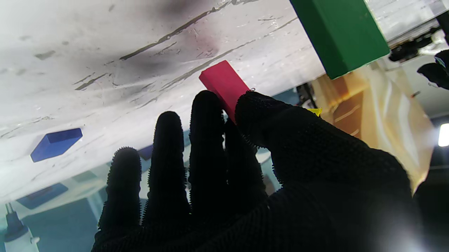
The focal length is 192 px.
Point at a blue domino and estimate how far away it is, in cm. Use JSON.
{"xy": [56, 144], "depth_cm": 12.2}
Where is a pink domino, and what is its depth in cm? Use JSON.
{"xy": [224, 82], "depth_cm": 11.5}
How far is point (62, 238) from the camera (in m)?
0.440
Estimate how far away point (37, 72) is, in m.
0.061
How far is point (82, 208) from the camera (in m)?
0.477
